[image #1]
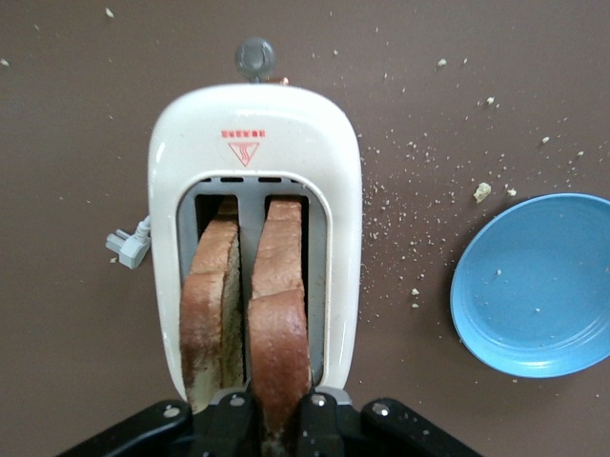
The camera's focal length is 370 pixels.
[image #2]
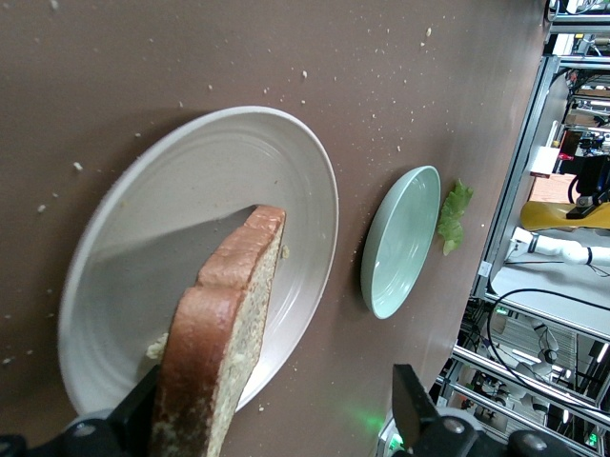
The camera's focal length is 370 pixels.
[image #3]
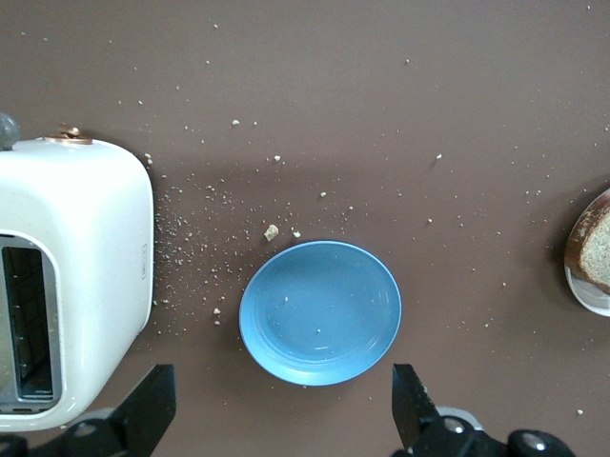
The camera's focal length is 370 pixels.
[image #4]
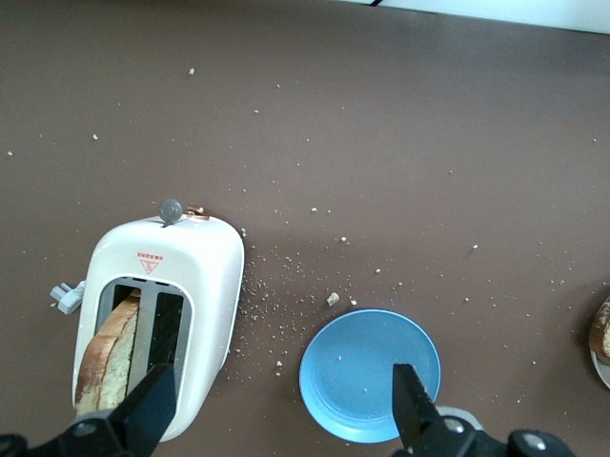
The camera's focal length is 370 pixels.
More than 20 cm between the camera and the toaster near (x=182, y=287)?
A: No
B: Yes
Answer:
B
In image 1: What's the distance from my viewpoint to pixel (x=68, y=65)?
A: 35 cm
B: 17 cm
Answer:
A
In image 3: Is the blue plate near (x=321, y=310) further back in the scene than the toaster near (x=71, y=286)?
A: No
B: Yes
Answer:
B
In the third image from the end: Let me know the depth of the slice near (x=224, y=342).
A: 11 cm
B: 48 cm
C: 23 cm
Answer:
A
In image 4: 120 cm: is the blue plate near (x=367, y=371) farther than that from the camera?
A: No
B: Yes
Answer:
A
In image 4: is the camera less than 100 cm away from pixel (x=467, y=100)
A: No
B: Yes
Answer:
B
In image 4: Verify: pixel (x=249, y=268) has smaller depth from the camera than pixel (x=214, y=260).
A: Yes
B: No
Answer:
B
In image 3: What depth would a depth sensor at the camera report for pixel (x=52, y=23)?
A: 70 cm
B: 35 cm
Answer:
B
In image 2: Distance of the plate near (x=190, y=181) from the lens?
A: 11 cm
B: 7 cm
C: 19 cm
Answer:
C
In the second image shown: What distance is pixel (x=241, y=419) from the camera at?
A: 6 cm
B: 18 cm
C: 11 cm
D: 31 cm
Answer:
D
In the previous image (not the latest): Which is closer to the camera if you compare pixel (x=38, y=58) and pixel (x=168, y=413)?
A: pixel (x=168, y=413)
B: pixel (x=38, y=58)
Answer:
A
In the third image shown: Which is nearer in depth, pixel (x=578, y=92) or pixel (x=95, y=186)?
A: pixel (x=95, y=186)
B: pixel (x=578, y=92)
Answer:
A
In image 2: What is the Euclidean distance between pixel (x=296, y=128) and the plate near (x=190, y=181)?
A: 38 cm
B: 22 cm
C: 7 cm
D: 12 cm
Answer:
C
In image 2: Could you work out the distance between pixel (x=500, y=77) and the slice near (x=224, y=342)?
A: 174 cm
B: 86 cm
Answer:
B
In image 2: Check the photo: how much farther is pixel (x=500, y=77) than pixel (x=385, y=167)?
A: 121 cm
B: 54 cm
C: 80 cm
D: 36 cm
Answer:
D
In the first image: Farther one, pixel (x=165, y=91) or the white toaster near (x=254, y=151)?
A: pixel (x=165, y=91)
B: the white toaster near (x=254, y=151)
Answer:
A
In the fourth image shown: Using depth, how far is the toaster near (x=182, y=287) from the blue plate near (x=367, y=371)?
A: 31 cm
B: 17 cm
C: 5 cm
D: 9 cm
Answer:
A
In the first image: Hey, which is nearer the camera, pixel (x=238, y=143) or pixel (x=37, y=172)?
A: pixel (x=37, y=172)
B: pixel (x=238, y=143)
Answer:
B
